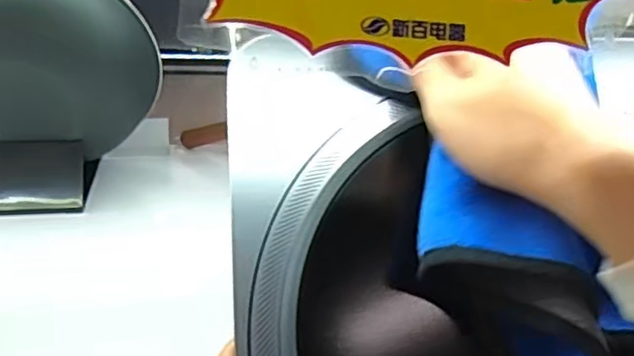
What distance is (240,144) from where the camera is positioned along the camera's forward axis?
13.00 inches

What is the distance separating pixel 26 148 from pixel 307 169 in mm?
643

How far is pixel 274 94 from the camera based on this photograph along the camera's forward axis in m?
0.342

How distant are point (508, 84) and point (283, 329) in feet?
0.499

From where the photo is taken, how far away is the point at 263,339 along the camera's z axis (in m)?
0.300

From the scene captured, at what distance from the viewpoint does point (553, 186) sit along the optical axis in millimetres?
259

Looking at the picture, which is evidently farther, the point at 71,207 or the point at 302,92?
the point at 71,207

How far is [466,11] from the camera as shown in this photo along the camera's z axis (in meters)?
0.244

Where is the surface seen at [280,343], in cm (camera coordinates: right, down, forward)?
(-1.7, 7.7, 29.7)

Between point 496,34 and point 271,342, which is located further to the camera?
point 271,342

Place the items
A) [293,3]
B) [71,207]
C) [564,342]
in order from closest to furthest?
[293,3] → [564,342] → [71,207]

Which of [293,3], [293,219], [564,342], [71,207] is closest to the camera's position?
[293,3]

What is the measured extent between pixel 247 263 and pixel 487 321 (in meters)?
0.118

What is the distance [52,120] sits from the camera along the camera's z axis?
83.1 centimetres

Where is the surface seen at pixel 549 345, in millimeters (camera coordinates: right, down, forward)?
(104, 75, 287)

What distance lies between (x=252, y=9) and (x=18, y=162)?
2.352 feet

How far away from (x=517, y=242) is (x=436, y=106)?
72mm

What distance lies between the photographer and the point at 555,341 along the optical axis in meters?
0.284

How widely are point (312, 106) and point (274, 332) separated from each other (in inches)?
4.75

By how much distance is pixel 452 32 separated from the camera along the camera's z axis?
0.799 ft

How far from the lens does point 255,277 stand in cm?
31.0

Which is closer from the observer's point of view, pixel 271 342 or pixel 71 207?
pixel 271 342

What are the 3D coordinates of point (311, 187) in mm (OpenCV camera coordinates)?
(-3, 5, 326)
